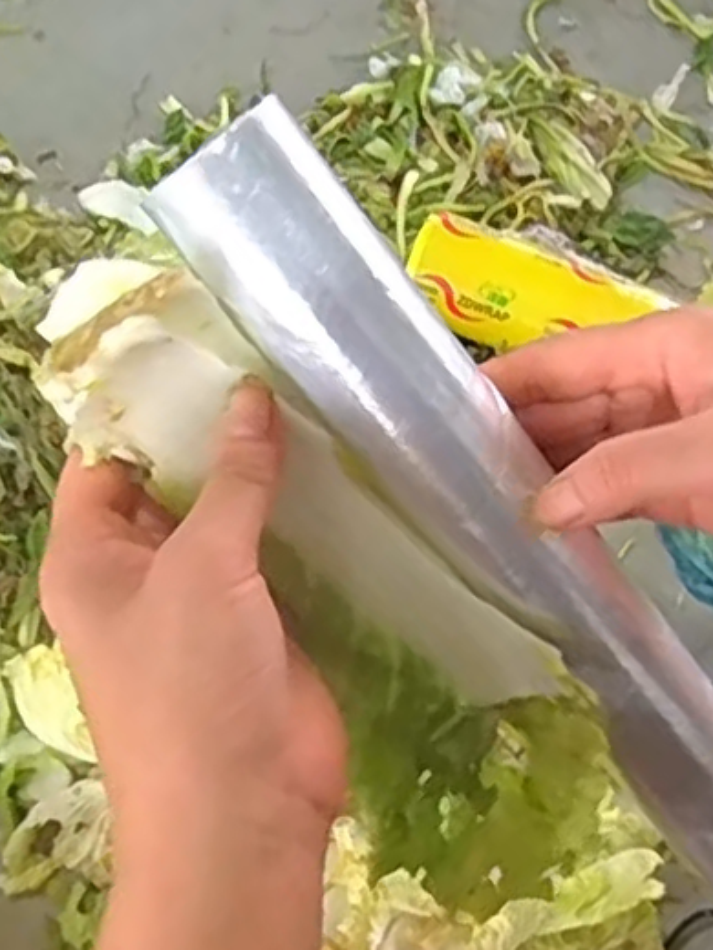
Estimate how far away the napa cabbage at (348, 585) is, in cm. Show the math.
Endpoints: (106, 261), (558, 890)
Actual size ≈ 23.3 cm
Size in pixels = √((558 - 106)² + (890 - 261)²) = 775 px
Focal length ≈ 1040 px
Distance = focal length × actual size / size in pixels = 1040 × 23.3 / 775 = 31.3 cm
